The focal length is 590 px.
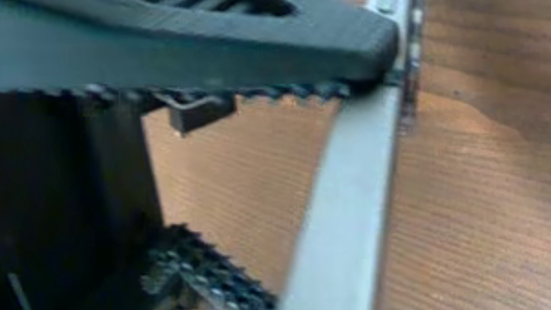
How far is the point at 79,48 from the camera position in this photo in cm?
7.9

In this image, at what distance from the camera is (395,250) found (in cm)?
30.1

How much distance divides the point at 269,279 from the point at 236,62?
299 millimetres

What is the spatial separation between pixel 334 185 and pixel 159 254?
11.1cm

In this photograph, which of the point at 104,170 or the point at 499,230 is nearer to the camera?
the point at 104,170

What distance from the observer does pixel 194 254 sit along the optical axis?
166 mm

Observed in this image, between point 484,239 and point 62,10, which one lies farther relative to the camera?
point 484,239

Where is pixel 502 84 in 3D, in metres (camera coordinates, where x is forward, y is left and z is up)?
(0.284, -0.111, 0.034)

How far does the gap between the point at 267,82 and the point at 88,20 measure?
0.078ft

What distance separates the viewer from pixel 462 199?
0.280m

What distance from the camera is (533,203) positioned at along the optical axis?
0.253 meters

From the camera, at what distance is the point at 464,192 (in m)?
0.281

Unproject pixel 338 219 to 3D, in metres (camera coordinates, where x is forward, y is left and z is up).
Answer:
(0.060, -0.007, -0.007)

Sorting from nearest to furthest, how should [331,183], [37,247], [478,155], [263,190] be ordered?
1. [331,183]
2. [37,247]
3. [478,155]
4. [263,190]

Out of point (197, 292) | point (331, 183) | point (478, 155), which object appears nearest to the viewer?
point (331, 183)

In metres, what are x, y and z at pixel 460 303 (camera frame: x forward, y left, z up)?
(0.263, -0.086, -0.069)

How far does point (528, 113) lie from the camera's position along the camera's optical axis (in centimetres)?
26.9

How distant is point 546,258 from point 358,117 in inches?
7.93

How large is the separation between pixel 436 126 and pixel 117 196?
0.199m

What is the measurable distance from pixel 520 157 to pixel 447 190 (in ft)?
0.130

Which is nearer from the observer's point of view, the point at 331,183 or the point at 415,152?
the point at 331,183

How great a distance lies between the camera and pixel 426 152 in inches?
12.04

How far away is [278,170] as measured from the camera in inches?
15.45
